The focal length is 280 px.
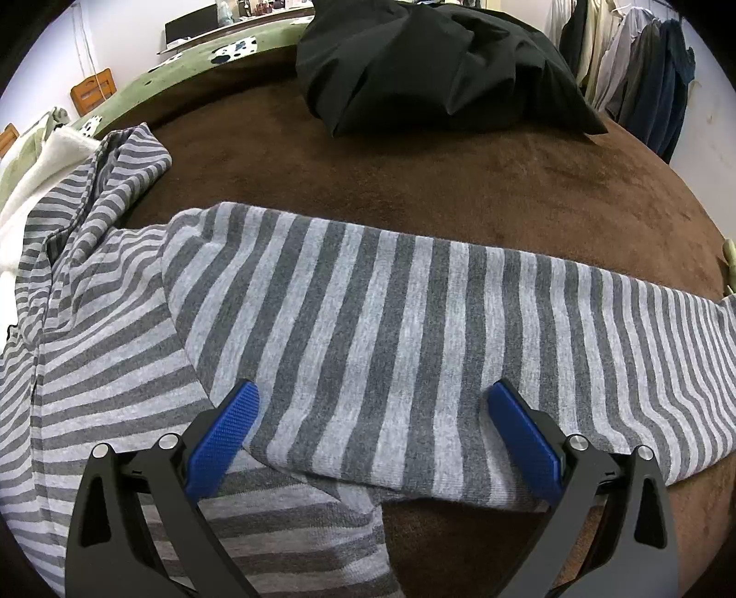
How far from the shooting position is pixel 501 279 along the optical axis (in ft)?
0.41

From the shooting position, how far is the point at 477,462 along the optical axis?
0.269 ft

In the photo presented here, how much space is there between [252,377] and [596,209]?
26.5 cm

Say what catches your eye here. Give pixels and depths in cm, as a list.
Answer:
- brown blanket (413,184): 17.7 cm

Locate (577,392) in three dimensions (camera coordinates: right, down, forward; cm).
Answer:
(9.0, 3.8, 9.4)

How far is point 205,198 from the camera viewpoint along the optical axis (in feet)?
0.62

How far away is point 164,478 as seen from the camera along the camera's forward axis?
0.154ft

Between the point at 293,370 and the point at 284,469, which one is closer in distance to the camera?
the point at 284,469

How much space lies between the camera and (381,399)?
0.10 meters

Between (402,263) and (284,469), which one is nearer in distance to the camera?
(284,469)

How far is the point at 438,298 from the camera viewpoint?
12.2 cm

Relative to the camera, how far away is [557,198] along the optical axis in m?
0.17

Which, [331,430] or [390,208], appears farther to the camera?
[390,208]

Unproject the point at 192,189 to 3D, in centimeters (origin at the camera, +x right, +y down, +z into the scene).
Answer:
(-15.8, -10.2, 19.9)

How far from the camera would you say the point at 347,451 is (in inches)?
3.30

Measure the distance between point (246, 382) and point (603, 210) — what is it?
27.4 cm

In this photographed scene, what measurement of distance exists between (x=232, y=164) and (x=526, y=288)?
251mm

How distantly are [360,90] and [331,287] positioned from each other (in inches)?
6.43
